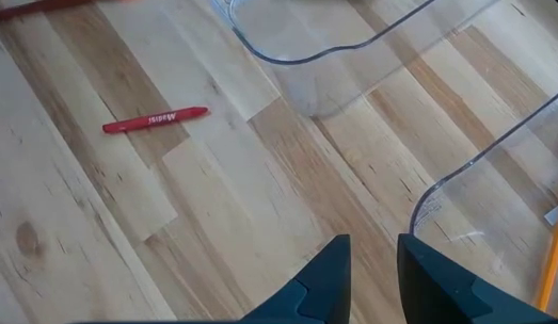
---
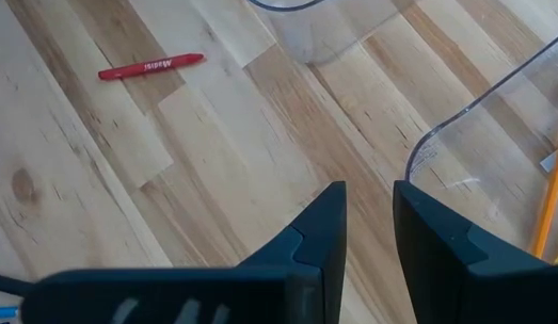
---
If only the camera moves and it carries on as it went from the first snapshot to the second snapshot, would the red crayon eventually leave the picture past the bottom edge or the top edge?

the top edge

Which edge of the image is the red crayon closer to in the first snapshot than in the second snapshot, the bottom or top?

bottom

